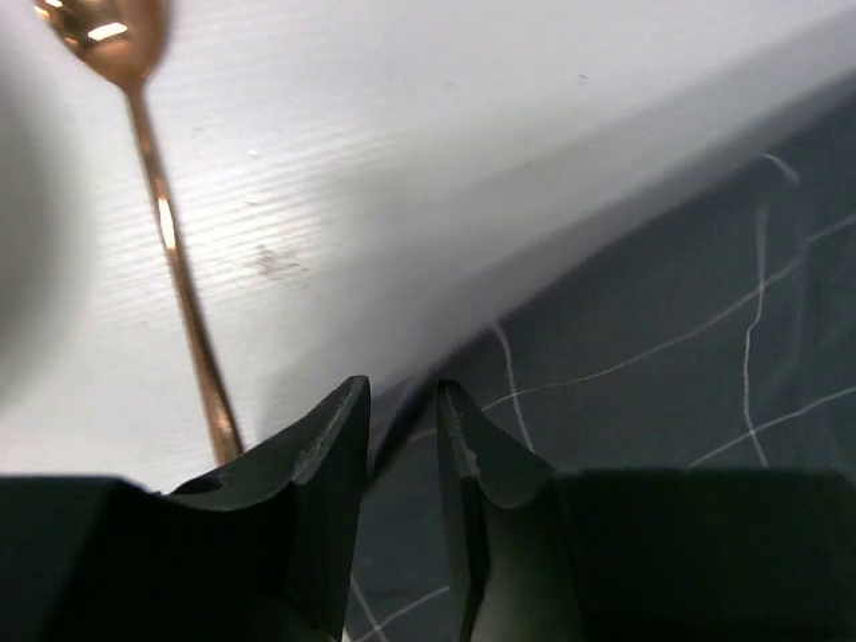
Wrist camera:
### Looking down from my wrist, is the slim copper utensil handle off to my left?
yes

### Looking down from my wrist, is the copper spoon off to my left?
yes

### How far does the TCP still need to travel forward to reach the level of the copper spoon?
99 mm more.

